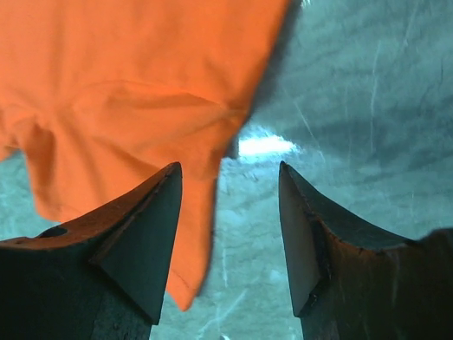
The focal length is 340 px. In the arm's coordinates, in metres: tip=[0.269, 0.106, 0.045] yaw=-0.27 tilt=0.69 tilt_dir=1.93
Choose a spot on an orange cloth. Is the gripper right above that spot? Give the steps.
Orange cloth: at (115, 42)
Where the gripper would land: (262, 145)
Error right in the image: about -0.087 m
Error up in the image: about 0.051 m
Image right, in the arm's axes = (cos(yaw), sin(yaw)) = (cos(-0.27), sin(-0.27)) = (0.964, -0.267)
Image up, in the arm's axes = (-sin(yaw), cos(yaw)) = (0.267, 0.964)
Move = error right * image right + error up * image up = -0.087 * (0.964, -0.267) + 0.051 * (0.267, 0.964) = (-0.070, 0.072) m
Target = tip + move = (0.269, 0.106) + (-0.070, 0.072) = (0.199, 0.178) m
Distance to move = sqrt((-0.070)^2 + 0.072^2) = 0.100 m
Lined up (within 0.02 m)? 0.100 >= 0.02, so no
